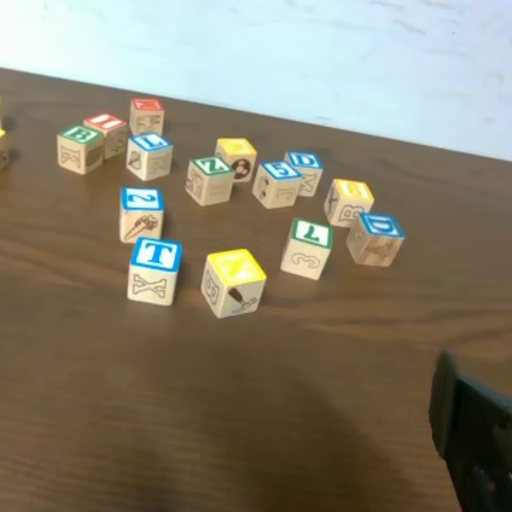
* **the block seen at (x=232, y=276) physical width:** 4.2 cm
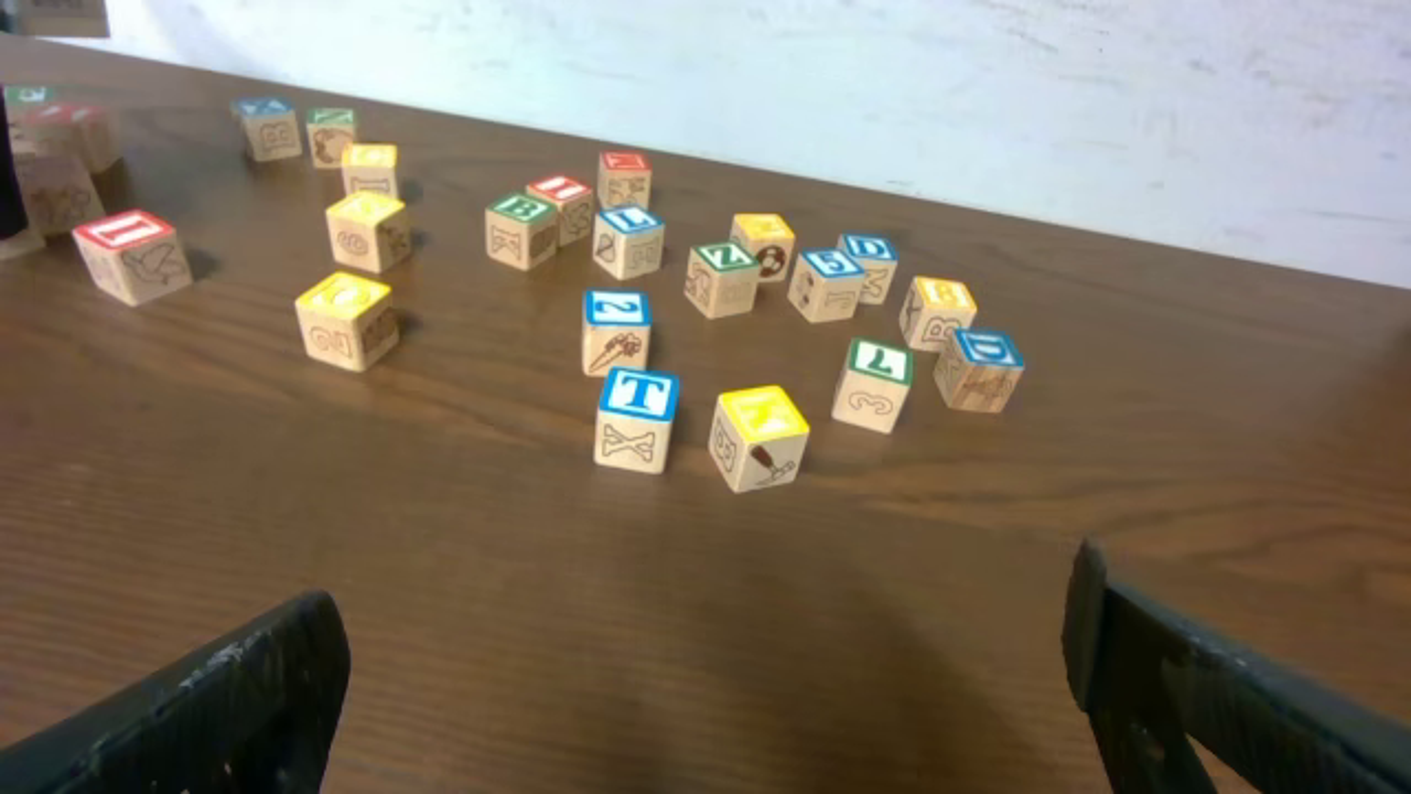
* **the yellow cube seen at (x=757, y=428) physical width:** 4.0 cm
